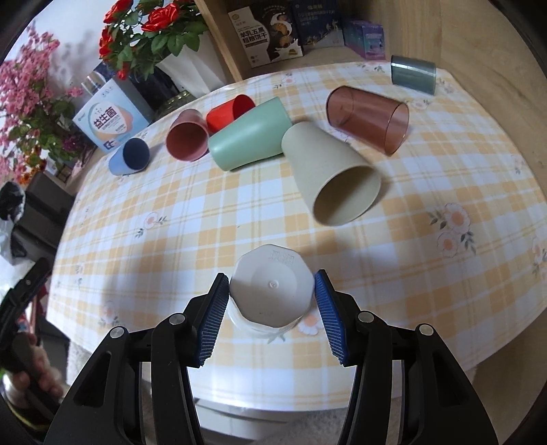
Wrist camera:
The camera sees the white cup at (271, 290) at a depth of 10.4 centimetres.
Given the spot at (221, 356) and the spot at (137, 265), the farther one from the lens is the spot at (137, 265).
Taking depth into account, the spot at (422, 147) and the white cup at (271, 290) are 27.3 centimetres apart.
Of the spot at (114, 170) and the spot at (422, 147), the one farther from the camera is the spot at (114, 170).
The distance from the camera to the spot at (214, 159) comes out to 25.1 centimetres.
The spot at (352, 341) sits 6.5 centimetres from the camera.
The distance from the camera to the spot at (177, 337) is 6.5 centimetres.
